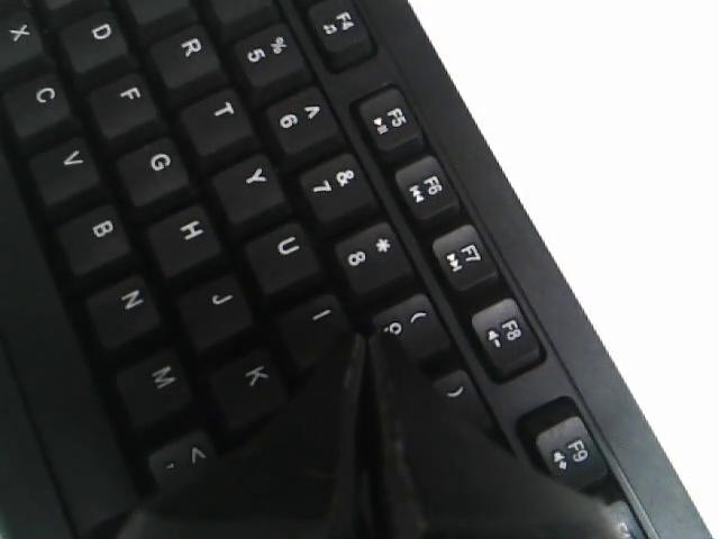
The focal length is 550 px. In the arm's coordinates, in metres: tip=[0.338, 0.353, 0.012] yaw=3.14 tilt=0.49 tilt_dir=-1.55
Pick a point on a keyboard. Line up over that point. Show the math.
Keyboard: pixel (248, 182)
Spot straight below the gripper: (365, 398)
Offset right in the picture ≈ -0.029 m
Offset up in the picture ≈ 0.050 m
Picture right, in the arm's axes = (cos(yaw), sin(yaw)) = (cos(3.14), sin(3.14)) = (-1.000, 0.002)
Picture up, in the arm's axes = (-sin(yaw), cos(yaw)) = (-0.002, -1.000)
Move = offset right · picture right + offset up · picture up = -0.029 · (-1.000, 0.002) + 0.050 · (-0.002, -1.000) = (0.029, -0.050) m
Target = tip + move = (0.338, 0.353) + (0.029, -0.050) = (0.367, 0.303) m
Length of the move = √(0.029² + (-0.050)²) = 0.058 m
Lined up before moving (within 0.02 m)? 0.058 ≥ 0.02, so no
